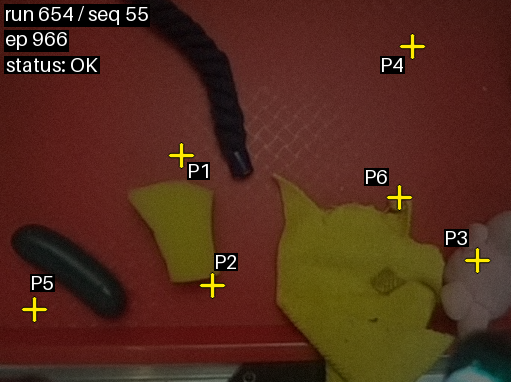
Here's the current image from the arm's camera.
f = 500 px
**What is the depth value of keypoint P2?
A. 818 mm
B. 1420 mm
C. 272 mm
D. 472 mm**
C

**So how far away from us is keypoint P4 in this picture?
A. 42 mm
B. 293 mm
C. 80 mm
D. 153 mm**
B

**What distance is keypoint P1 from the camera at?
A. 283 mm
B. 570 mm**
A

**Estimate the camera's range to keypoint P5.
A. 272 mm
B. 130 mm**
A

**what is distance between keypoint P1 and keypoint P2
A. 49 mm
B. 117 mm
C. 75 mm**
C

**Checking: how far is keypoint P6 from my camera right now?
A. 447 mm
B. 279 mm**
B

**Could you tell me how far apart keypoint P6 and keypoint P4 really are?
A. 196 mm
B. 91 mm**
B

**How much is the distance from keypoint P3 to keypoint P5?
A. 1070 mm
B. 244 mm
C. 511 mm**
B

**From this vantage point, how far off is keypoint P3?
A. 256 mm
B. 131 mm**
A

